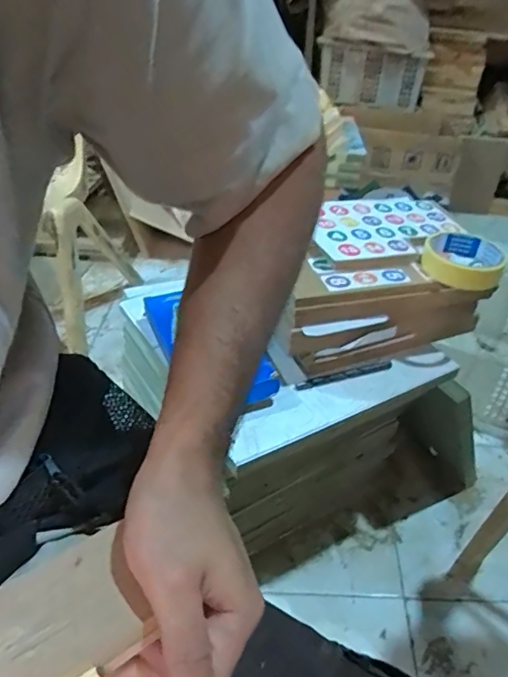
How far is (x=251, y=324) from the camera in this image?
283 mm

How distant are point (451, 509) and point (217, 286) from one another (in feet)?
2.307

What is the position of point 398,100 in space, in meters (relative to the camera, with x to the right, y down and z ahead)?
(0.476, -0.773, 1.677)

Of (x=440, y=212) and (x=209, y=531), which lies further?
(x=440, y=212)

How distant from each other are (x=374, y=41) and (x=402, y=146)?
0.337 m

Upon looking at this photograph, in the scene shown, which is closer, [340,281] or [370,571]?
[340,281]

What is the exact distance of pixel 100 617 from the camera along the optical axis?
21.8cm

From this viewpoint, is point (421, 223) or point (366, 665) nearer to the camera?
point (366, 665)

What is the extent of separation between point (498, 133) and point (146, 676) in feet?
6.749

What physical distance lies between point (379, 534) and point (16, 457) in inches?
25.37

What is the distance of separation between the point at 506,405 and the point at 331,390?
0.591 m

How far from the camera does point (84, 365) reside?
391 millimetres

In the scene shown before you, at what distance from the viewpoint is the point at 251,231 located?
29.7 centimetres

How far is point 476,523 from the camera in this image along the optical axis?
2.564 ft

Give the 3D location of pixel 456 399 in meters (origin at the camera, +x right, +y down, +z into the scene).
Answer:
(0.259, 0.078, 0.623)

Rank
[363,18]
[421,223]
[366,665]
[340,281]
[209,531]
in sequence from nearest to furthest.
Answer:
1. [209,531]
2. [366,665]
3. [340,281]
4. [421,223]
5. [363,18]

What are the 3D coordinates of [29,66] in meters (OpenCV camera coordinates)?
(-0.075, -0.092, 0.186)

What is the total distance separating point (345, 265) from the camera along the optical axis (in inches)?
21.51

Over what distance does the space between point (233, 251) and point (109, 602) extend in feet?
0.616

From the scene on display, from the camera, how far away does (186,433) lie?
0.259 meters

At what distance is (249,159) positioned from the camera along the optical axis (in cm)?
26.9

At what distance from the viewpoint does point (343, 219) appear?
62.2cm

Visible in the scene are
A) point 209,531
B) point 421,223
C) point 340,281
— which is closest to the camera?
point 209,531
